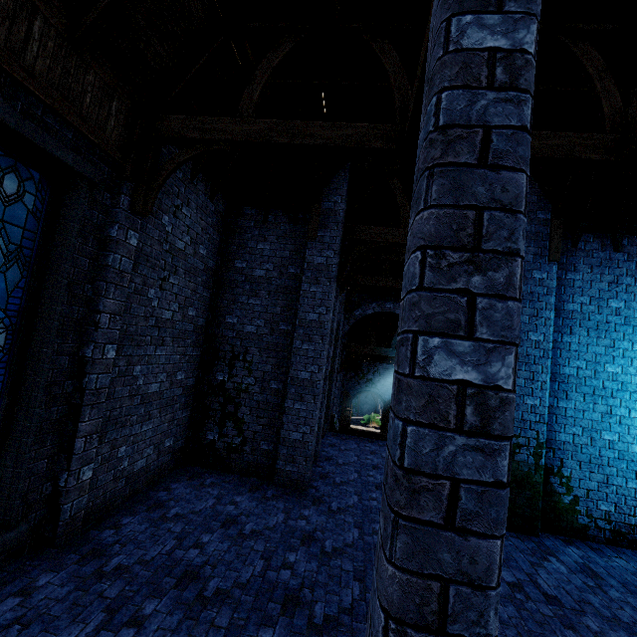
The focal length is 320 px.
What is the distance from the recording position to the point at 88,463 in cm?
509

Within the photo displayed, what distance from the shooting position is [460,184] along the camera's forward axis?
59.3 inches

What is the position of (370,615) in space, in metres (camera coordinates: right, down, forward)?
(0.26, 1.49, 1.60)

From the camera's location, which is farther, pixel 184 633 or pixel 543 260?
pixel 543 260

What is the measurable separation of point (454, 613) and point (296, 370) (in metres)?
6.79

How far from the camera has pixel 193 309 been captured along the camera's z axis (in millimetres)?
7844

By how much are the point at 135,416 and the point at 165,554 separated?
8.13 feet

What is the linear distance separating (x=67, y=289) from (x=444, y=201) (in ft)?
17.4

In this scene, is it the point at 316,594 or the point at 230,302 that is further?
the point at 230,302

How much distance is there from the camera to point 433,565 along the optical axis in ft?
4.41

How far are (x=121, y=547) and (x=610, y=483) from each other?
9.92m

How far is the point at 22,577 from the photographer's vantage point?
4.13 meters

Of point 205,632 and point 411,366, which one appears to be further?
point 205,632

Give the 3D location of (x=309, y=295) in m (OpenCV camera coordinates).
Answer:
(-0.24, -0.60, 8.20)

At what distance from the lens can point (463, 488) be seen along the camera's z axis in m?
1.36

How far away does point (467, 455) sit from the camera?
1.37 metres

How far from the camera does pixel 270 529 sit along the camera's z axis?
596 centimetres

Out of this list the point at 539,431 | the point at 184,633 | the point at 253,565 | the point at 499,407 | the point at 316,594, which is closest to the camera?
the point at 499,407

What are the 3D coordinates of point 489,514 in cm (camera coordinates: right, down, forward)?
(72, 82, 134)

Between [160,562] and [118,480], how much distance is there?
195cm

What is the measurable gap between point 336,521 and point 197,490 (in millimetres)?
3118

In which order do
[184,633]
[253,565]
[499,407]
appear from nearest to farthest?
[499,407], [184,633], [253,565]

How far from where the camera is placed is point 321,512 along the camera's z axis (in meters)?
6.84
